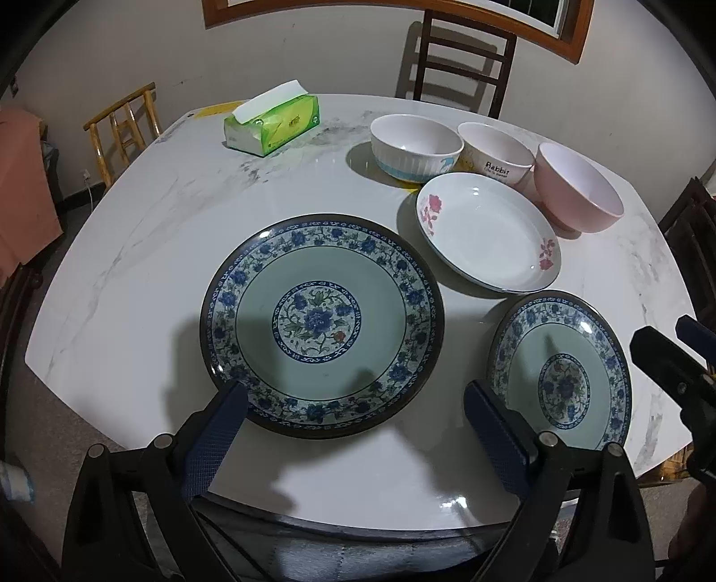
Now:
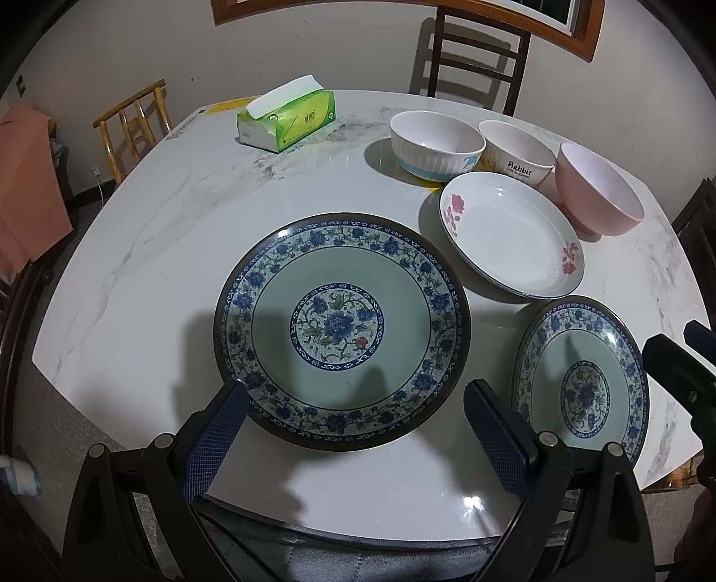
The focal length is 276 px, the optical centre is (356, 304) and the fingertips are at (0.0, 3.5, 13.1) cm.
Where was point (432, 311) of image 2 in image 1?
[408, 306]
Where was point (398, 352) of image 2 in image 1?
[374, 345]
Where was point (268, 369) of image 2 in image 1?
[251, 362]
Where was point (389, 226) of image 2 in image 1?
[367, 226]
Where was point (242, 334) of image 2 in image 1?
[227, 330]
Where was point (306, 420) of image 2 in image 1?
[287, 410]
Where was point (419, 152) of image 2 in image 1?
[397, 154]
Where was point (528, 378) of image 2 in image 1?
[503, 369]
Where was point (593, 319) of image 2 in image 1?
[570, 313]
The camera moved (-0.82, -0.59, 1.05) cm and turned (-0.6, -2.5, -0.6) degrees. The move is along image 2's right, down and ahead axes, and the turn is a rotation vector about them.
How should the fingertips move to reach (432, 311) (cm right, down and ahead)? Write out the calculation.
In image 1: (408, 306)
Lens distortion: too large to triangulate
Depth by eye: about 21.2 cm
Right of the camera: about 6.0 cm
Down from the camera: about 0.5 cm
From the fingertips = (right, down, depth) - fingertips = (6.0, 0.5, 21.2) - (0.0, 3.5, 13.1) = (6.0, -3.0, 8.1) cm
Between the fingers? no
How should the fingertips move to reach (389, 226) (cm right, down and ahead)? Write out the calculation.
In image 1: (367, 226)
Lens distortion: small
Corrected for the turn = (367, 226) rotated by (0.6, 2.5, 0.6) degrees = (380, 223)
Shift in x = 380 - 389 = -9 px, too small to triangulate
Depth by eye: about 24.0 cm
Right of the camera: about 3.0 cm
Down from the camera: about -7.1 cm
From the fingertips = (right, down, depth) - fingertips = (3.0, -7.1, 24.0) - (0.0, 3.5, 13.1) = (3.0, -10.6, 10.9) cm
Between the fingers? no
